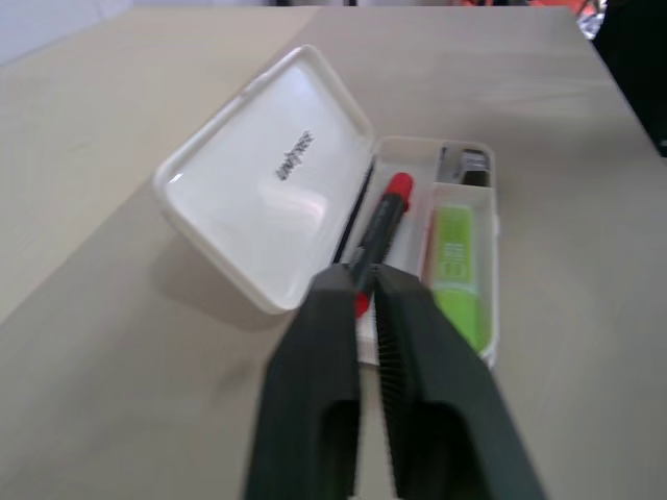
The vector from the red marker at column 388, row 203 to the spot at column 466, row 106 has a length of 7 inches.
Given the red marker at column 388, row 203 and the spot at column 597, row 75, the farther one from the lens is the spot at column 597, row 75.
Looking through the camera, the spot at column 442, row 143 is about 12 inches away.
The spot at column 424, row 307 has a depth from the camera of 3 inches.
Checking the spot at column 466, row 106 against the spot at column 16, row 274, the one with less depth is the spot at column 16, row 274.
